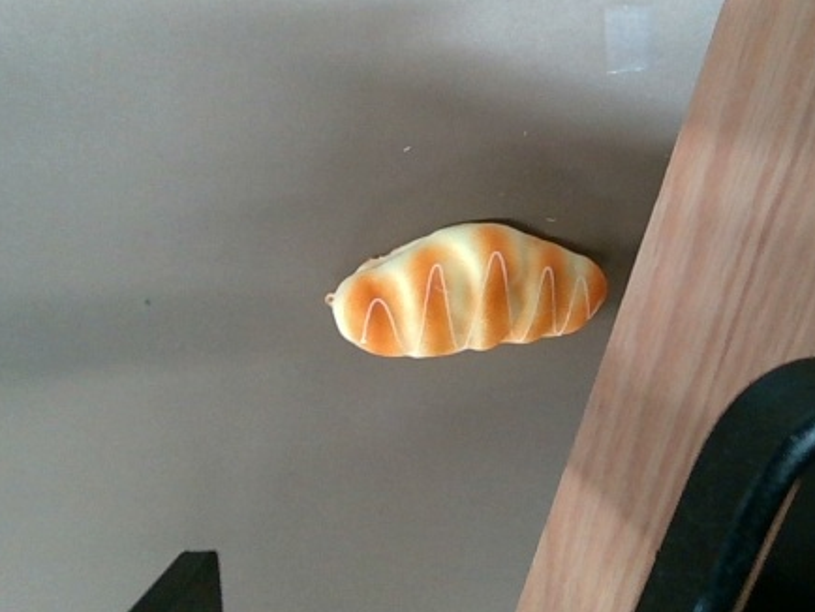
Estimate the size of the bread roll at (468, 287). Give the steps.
Real size ~ 12.9 cm
Opposite edges: (333, 311), (596, 265)
Size in pixels = sqrt((596 - 333)**2 + (311 - 265)**2) = 267 px
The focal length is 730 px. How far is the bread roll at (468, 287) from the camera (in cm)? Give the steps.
Depth = focal length * real size / size in pixels = 730 * 12.9 / 267 = 35.3 cm
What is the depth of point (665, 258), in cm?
17.7
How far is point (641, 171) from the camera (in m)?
0.374
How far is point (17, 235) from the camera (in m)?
0.305
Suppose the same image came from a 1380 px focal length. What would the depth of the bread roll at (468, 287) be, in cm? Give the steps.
Depth = focal length * real size / size in pixels = 1380 * 12.9 / 267 = 66.7 cm
